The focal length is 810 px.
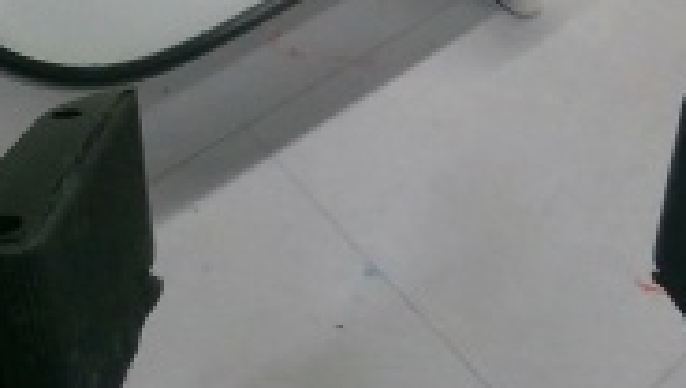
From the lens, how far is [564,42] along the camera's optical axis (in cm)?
19.0

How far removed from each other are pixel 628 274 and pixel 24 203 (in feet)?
0.380

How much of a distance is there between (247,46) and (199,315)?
6.7cm

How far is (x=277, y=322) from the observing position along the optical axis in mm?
147

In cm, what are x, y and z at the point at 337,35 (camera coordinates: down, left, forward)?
(-3.6, 0.1, 18.8)

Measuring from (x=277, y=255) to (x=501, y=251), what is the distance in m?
0.043

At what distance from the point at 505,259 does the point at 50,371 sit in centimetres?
9.8

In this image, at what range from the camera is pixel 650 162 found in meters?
0.172

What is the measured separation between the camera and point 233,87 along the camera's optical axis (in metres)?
0.178

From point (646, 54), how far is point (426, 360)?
0.095 m

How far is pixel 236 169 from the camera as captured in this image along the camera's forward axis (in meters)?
0.166

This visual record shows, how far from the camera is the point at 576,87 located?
18.2 centimetres

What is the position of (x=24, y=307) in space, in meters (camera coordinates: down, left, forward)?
(0.011, 0.030, 0.077)

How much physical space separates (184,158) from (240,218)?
0.019m

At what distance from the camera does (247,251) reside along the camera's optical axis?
0.509 feet

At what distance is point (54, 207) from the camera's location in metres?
0.081

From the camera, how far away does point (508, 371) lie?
0.471ft

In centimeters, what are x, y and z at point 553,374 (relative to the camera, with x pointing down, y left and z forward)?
(3.3, -3.8, 14.4)
